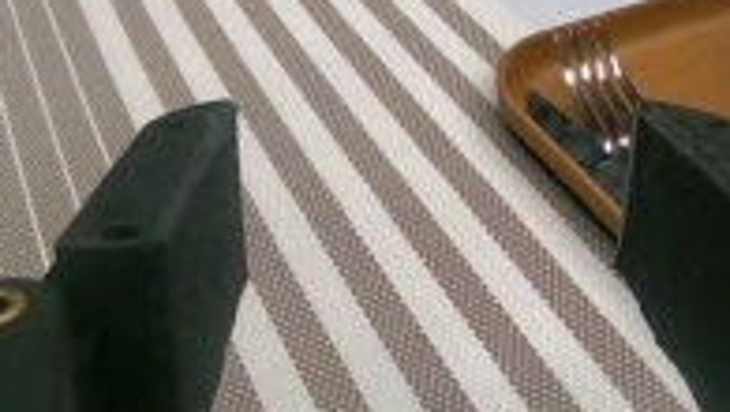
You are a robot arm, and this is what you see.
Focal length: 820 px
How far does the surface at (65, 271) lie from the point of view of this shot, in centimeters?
The z-distance from the camera to the surface at (65, 271) is 8 centimeters.
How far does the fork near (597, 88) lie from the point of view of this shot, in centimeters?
The z-distance from the camera to the fork near (597, 88) is 29 centimeters.
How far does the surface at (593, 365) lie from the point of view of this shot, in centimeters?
The z-distance from the camera to the surface at (593, 365) is 22 centimeters.
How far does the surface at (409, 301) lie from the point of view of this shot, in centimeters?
The z-distance from the camera to the surface at (409, 301) is 24 centimeters.
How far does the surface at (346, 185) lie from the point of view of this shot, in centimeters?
The z-distance from the camera to the surface at (346, 185) is 27 centimeters.
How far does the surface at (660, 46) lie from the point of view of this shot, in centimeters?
The z-distance from the camera to the surface at (660, 46) is 32 centimeters.
